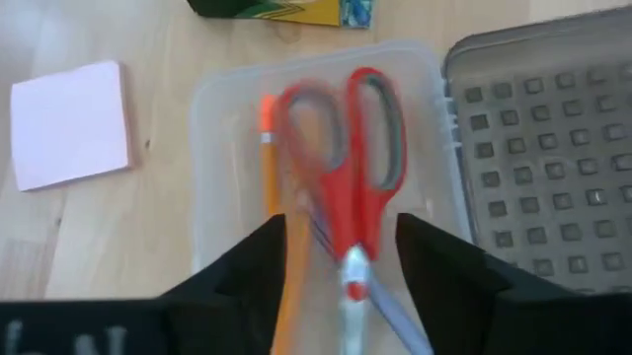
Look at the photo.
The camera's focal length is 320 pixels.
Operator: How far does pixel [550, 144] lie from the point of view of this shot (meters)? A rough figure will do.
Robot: Pixel [550, 144] sits about 0.18 meters away.
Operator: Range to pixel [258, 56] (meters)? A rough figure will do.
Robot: The camera is 0.22 meters from pixel [258, 56].
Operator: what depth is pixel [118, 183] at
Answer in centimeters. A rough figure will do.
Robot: Depth: 21 centimeters.
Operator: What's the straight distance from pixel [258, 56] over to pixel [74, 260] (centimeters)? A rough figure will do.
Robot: Close to 18 centimeters.
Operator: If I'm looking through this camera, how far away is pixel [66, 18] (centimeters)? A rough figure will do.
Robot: It's roughly 24 centimeters from the lens.
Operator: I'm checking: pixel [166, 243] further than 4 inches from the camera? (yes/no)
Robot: yes
